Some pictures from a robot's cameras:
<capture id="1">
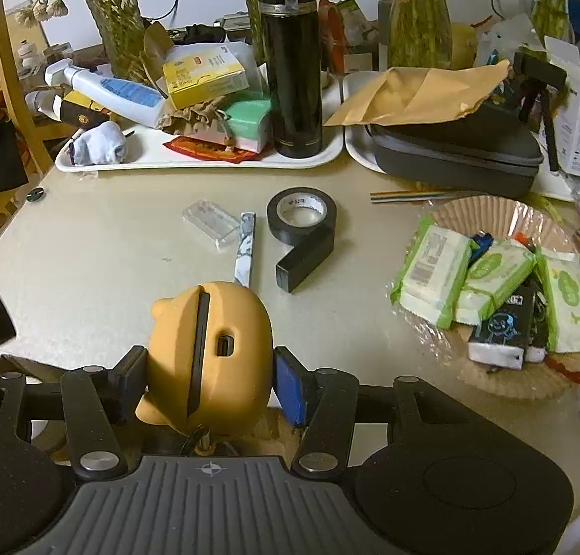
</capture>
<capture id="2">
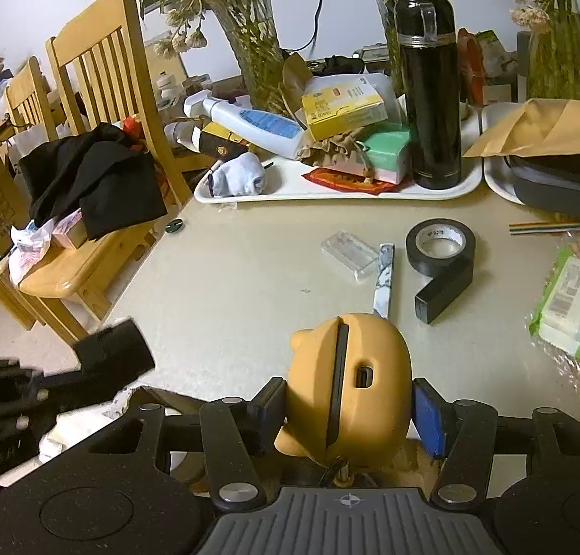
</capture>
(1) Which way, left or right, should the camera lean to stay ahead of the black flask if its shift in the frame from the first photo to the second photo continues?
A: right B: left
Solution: A
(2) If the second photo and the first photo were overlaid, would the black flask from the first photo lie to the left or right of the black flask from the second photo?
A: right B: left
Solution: B
